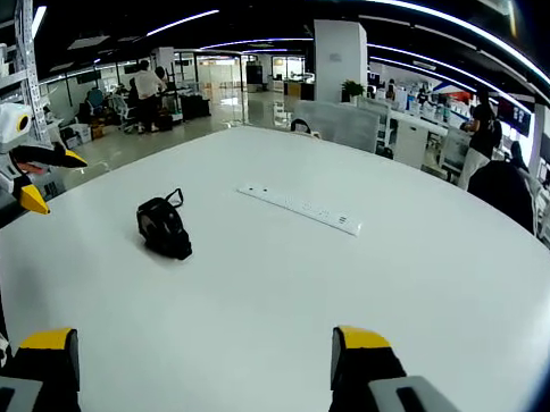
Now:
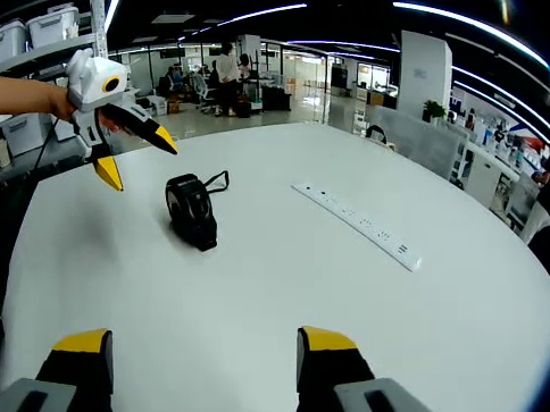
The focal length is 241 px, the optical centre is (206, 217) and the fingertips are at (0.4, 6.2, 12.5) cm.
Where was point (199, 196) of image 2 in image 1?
[172, 215]
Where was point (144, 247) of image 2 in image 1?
[130, 268]
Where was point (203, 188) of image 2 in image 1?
[172, 208]
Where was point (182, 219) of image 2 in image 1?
[158, 237]
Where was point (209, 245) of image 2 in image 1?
[186, 254]
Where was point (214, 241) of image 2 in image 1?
[189, 249]
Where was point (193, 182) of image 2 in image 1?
[162, 204]
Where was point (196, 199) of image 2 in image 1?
[169, 217]
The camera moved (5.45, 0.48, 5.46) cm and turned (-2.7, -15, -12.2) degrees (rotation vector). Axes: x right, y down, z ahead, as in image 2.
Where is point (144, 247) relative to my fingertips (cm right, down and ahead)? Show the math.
Same point in image 1: (130, 268)
Lens distortion: too large to triangulate
Depth ≈ 34.1 cm
Right of the camera ≈ -9.0 cm
Down from the camera ≈ 4.4 cm
From the fingertips = (right, down, depth) - fingertips = (-9.0, 4.4, 34.1) - (0.4, 6.2, 12.5) = (-9.4, -1.8, 21.6) cm
Between the fingers? no
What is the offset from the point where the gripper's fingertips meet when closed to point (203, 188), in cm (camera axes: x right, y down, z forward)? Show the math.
Same point in image 1: (172, 208)
Lens distortion: small
With the camera's turn undone = (172, 208) rotated by (2.7, 15, 12.2) degrees = (239, 196)
Shift in x = 239 - 203 = 36 px
Pixels from centre = 239 - 206 = 33 px
Depth = (focal length × move right - pixels from centre × move ahead) / shift = (241 × 5.45 - 33 × 5.46) / 36 = (1313.45 - 180.18) / 36 = 1133.27 / 36 = 31.5 cm
Right of the camera = (x - centre x) × depth / focal length = (203 - 206) × 31.5 / 241 = -0.4 cm
Down from the camera = (y - centre y) × depth / focal length = (188 - 217) × 31.5 / 241 = -3.8 cm
From the fingertips = (right, down, depth) - fingertips = (-0.4, -3.8, 31.5) - (0.4, 6.2, 12.5) = (-0.8, -10.0, 19.0) cm
Between the fingers? no
